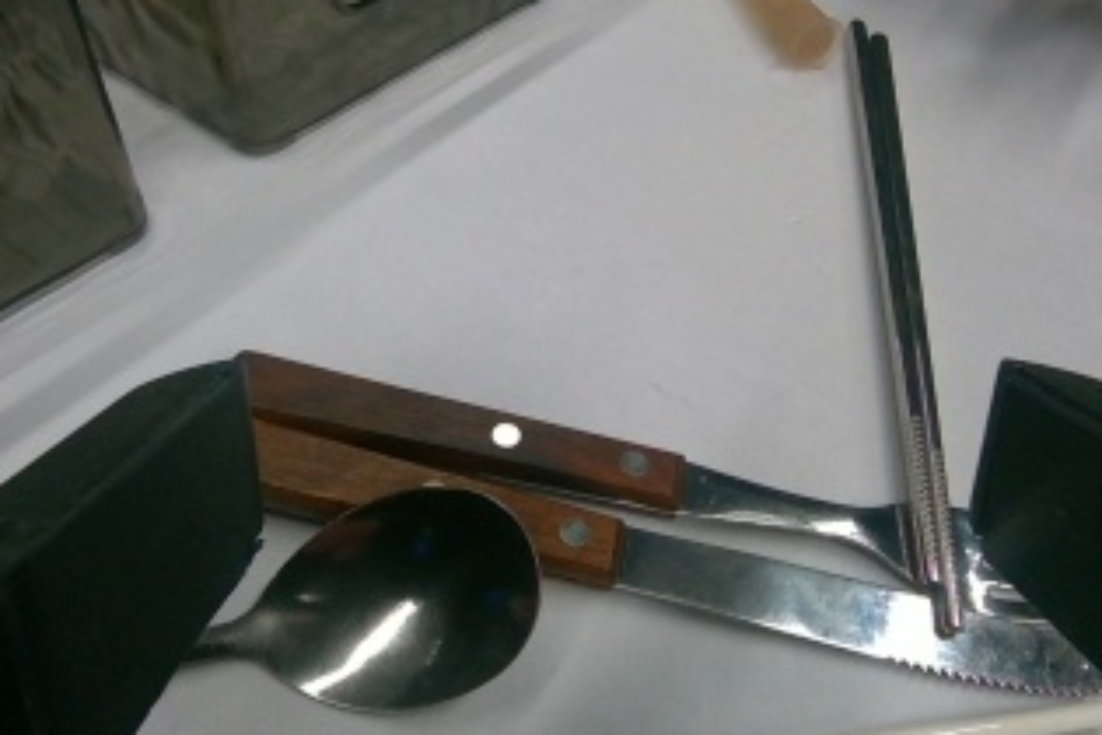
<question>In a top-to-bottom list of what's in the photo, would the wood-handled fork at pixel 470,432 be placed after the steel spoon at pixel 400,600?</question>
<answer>no</answer>
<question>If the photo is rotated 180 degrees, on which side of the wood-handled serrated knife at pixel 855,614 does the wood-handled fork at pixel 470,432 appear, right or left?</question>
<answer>right</answer>
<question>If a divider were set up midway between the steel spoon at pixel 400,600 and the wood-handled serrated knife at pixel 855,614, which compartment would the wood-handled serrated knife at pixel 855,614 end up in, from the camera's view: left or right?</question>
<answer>right</answer>
